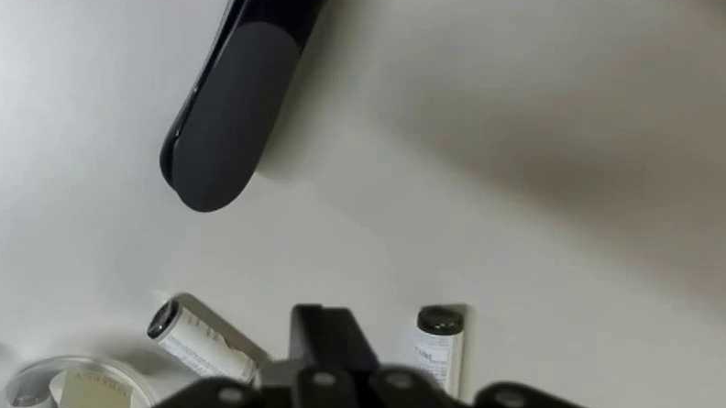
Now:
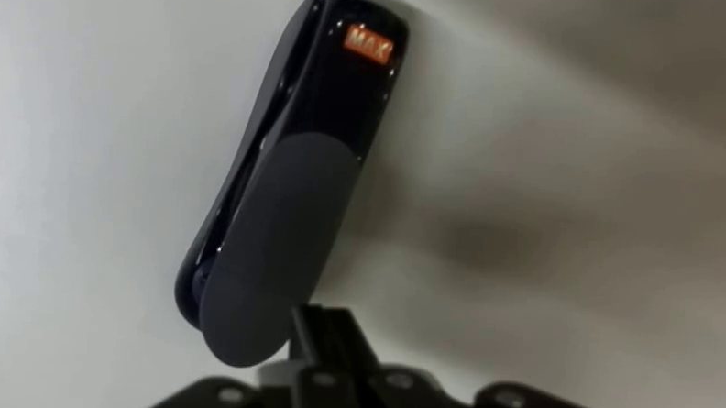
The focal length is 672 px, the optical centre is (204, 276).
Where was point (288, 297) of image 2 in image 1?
[241, 157]
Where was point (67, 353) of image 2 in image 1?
[72, 209]
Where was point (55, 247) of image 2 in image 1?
[63, 119]
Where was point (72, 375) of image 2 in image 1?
[76, 228]
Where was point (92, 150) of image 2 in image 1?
[94, 38]
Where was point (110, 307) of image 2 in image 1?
[107, 172]
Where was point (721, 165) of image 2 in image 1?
[627, 69]
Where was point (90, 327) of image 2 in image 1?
[91, 188]
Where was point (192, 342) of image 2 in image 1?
[174, 204]
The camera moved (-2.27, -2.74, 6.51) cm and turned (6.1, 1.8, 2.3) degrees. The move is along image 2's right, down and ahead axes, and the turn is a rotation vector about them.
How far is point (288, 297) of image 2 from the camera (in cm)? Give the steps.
Match in image 1: (241, 157)
Lens distortion: small
Corrected for the turn = (241, 157) rotated by (-6.1, -1.8, -2.3) degrees = (216, 229)
Parallax in x = 216 − 288 = -72 px
Pixels from centre = 216 − 204 = 12 px
Depth = (focal length × move right − pixels from centre × move ahead) / parallax = (672 × (-2.27) − 12 × 6.51) / (-72) = (-1525.44 − 78.12) / (-72) = -1603.56 / (-72) = 22.3 cm
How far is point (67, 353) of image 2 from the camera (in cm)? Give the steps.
Match in image 1: (72, 209)
Lens distortion: small
Corrected for the turn = (72, 209) rotated by (-6.1, -1.8, -2.3) degrees = (49, 286)
Parallax in y = 286 − 353 = -67 px
Pixels from centre = 286 − 276 = 10 px
Depth = (focal length × move down − pixels from centre × move ahead) / parallax = (672 × (-2.74) − 10 × 6.51) / (-67) = (-1841.28 − 65.1) / (-67) = -1906.38 / (-67) = 28.5 cm
